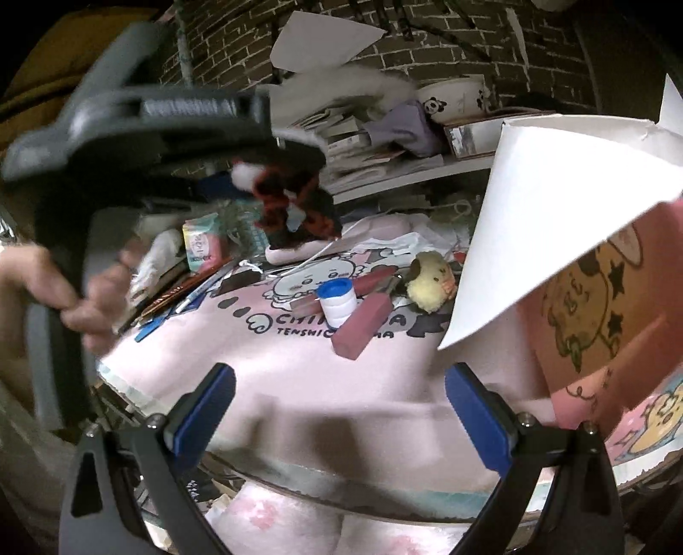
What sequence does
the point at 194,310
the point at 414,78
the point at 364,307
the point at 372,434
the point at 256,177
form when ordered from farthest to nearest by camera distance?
the point at 414,78 > the point at 194,310 > the point at 364,307 > the point at 256,177 > the point at 372,434

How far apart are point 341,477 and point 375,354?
0.09m

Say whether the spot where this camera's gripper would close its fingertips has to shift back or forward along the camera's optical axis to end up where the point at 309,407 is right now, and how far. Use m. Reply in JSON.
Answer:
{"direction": "forward", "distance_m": 0.025}

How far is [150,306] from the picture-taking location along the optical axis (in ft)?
1.03

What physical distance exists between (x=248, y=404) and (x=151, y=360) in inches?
6.53

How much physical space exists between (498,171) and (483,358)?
11.4 cm

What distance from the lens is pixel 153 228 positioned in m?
0.36

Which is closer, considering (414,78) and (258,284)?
(258,284)

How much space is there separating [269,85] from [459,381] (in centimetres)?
74.2

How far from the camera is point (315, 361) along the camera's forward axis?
189mm

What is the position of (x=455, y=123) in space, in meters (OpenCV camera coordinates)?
(0.157, -0.230, 0.283)

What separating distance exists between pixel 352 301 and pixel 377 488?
0.13m

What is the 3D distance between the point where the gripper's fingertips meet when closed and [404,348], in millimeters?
66

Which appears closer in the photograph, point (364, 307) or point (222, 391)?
point (222, 391)

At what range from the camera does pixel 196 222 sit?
379 millimetres

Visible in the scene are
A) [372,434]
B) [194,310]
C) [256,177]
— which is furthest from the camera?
[194,310]

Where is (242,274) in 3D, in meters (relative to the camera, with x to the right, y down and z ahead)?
(-0.149, -0.023, 0.372)

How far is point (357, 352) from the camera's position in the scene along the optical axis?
7.07 inches

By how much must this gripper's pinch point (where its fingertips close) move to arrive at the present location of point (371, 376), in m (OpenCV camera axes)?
(0.018, 0.021, 0.035)

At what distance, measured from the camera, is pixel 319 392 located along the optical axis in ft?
0.54

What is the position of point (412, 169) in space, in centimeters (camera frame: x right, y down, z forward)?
(8.9, -15.1, 29.5)

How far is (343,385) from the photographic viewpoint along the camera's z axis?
0.16 meters

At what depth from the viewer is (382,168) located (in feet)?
1.00

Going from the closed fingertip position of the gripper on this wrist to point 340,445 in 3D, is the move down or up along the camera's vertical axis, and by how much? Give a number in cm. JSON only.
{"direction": "down", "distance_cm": 4.9}

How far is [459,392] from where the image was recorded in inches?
3.79

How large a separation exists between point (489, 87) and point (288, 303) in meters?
0.66

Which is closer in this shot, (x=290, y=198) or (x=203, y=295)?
(x=290, y=198)
